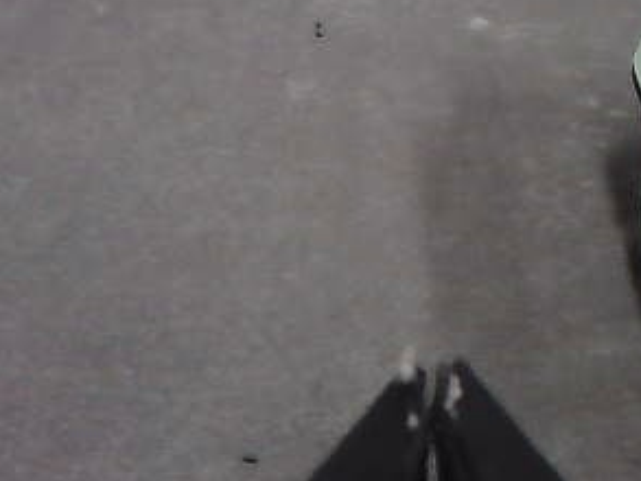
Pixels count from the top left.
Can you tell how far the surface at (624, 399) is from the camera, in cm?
27.1 cm
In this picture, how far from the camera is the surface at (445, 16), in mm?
464 mm
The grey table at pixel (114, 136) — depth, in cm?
38.2 cm
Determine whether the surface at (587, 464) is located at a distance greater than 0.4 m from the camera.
no
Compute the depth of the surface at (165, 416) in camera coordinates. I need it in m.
0.274 m
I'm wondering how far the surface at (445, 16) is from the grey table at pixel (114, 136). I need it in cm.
17.2 cm
